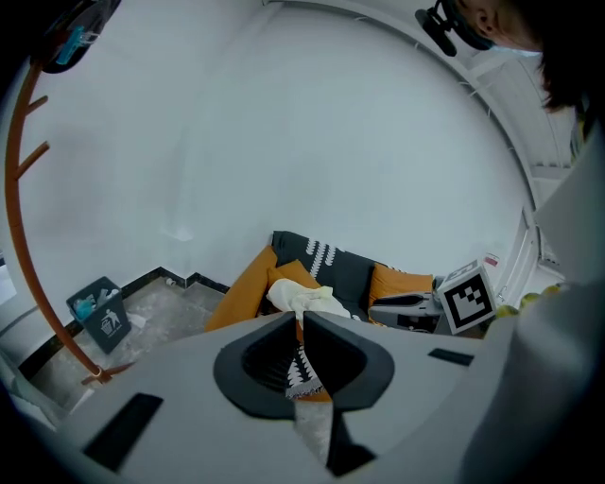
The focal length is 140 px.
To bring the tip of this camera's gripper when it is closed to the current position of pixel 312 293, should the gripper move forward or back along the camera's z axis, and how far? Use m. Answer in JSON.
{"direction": "forward", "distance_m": 0.345}

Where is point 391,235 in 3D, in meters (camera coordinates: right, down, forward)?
(0.626, -0.054, 0.864)

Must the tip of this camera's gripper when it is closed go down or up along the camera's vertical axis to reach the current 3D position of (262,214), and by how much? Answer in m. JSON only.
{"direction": "up", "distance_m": 0.234}

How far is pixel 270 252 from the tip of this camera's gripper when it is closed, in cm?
67.6

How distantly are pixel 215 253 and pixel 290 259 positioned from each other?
0.561m

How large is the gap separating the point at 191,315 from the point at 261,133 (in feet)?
3.997

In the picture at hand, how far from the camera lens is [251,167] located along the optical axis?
0.767 metres

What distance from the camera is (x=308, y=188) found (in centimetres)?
80.0

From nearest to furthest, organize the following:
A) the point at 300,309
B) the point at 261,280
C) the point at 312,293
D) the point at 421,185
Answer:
the point at 300,309, the point at 312,293, the point at 261,280, the point at 421,185

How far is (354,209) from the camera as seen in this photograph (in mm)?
827

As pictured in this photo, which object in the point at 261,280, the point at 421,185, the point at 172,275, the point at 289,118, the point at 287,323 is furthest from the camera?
the point at 172,275

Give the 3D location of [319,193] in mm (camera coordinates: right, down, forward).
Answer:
(117, -297, 806)

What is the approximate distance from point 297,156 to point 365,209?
519mm

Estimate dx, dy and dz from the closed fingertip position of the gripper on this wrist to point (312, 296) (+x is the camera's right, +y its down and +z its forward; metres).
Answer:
(0.035, 0.115, 0.328)

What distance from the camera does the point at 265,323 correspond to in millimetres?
86

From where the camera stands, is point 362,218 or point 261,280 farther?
point 362,218

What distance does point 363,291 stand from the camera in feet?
2.776

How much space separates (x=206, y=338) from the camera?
0.202 feet

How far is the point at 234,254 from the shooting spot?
36.40 inches

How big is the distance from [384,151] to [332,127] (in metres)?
0.359

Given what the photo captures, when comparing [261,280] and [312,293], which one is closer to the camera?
[312,293]

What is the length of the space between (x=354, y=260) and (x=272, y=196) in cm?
63.8

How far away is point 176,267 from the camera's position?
2.894 ft

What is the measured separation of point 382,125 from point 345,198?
56.5 cm

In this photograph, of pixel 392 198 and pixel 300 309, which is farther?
pixel 392 198

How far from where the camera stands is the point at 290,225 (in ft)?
2.815

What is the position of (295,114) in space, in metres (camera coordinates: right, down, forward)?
(-0.022, -0.771, 0.680)
